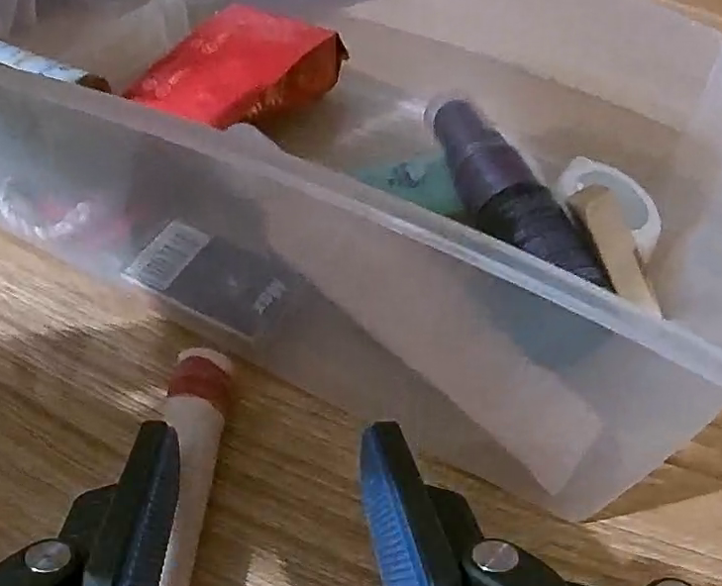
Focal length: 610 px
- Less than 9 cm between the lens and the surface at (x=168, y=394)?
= no
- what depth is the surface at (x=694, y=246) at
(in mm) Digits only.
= 151
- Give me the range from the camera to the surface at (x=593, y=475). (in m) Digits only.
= 0.12
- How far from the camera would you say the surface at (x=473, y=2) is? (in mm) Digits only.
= 214
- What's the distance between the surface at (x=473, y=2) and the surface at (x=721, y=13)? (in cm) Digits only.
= 18
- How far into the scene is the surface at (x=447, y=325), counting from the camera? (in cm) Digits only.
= 11
